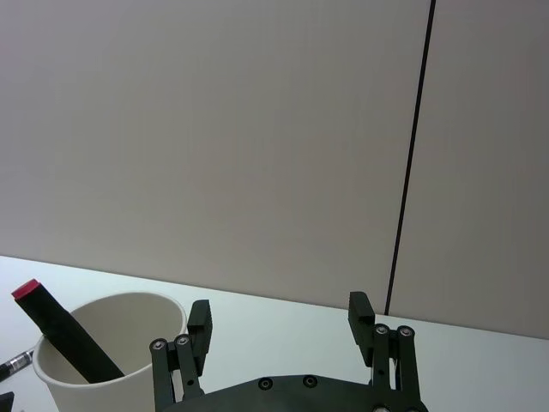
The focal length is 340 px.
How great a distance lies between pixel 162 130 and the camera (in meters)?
0.40

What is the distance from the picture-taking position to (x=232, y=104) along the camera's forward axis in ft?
1.19

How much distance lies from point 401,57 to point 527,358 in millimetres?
330

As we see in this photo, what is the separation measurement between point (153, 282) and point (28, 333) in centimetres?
14.6

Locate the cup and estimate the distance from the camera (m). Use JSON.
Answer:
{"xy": [116, 396], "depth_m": 0.177}

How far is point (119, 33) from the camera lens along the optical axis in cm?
37.2

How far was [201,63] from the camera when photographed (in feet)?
1.17

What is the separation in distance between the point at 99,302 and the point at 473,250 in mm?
353

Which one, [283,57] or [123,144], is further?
[123,144]

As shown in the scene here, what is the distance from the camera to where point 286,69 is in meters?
0.34

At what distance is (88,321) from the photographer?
24.2 cm

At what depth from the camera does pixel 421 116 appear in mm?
318

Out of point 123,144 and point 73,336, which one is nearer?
point 73,336

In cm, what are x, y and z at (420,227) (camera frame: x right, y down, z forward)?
(15.8, 2.2, 35.5)

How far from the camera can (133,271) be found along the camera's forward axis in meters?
0.48

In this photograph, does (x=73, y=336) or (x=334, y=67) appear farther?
(x=334, y=67)

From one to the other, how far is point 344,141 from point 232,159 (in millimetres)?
126

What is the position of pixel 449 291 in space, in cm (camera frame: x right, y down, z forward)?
(19.7, 9.5, 37.3)
